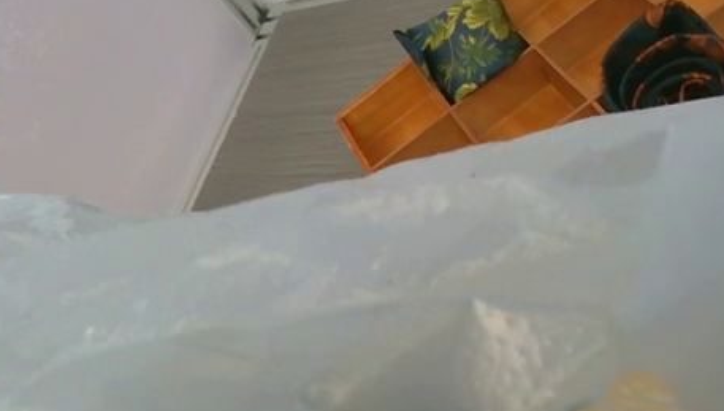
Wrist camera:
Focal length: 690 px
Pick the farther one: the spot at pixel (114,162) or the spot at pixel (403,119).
the spot at pixel (114,162)
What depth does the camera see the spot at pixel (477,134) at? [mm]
around 606 millimeters
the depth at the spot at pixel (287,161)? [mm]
around 742 millimeters
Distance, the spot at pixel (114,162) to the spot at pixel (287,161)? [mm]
around 214 millimeters
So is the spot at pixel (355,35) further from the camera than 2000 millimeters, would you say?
no
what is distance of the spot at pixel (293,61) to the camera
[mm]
around 837 millimeters
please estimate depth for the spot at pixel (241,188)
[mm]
around 760 millimeters
